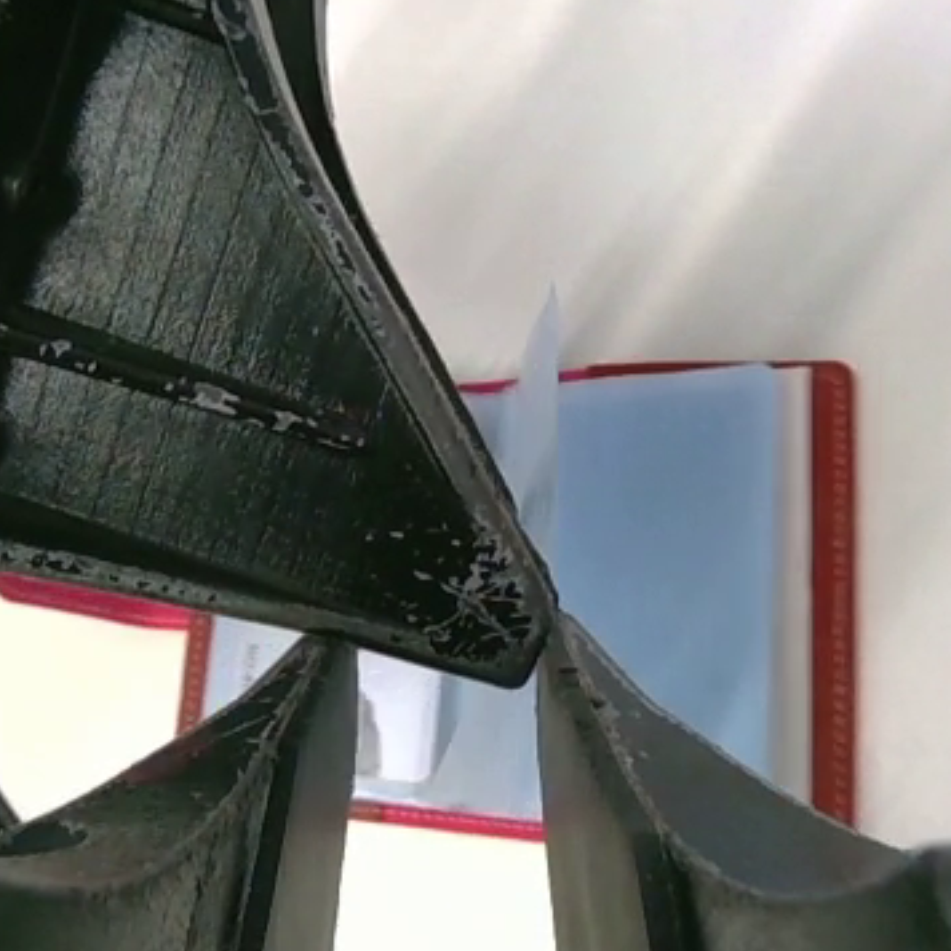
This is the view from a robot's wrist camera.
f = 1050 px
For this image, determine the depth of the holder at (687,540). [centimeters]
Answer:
22.0
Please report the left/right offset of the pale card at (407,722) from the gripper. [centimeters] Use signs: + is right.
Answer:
-1.1
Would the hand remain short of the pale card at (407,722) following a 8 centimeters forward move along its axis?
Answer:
no
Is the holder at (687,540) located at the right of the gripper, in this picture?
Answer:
yes
